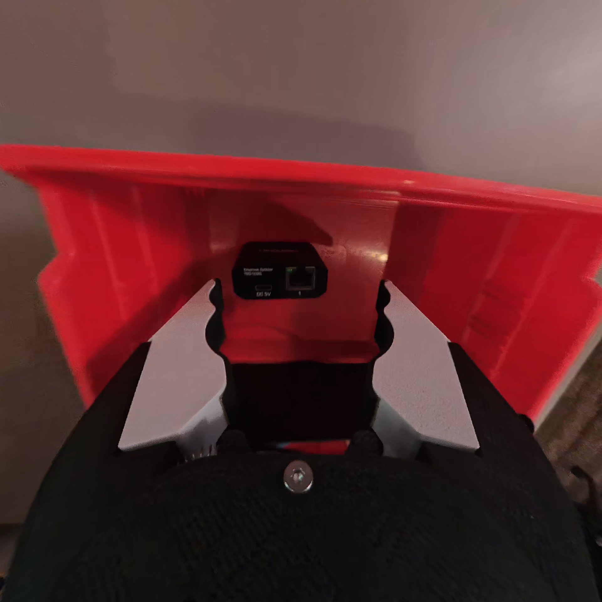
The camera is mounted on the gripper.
The red bin seen at (488, 260) appears at a camera distance of 15.1 centimetres.
The switch seen at (279, 269) has a depth from the camera of 13.7 centimetres.
Relative to the camera, the spot at (291, 102) sits at a depth of 14.9 centimetres.
The real-world distance between the spot at (594, 223) and the switch seen at (279, 269) is approximately 13.9 centimetres.
The spot at (544, 23) is more remote from the camera than the spot at (138, 409) by 7.9 centimetres.
The spot at (398, 274) is farther from the camera than the spot at (594, 223) by 9.4 centimetres.
The direct distance between the red bin seen at (488, 260) and the spot at (138, 409) works out to 18.5 centimetres.
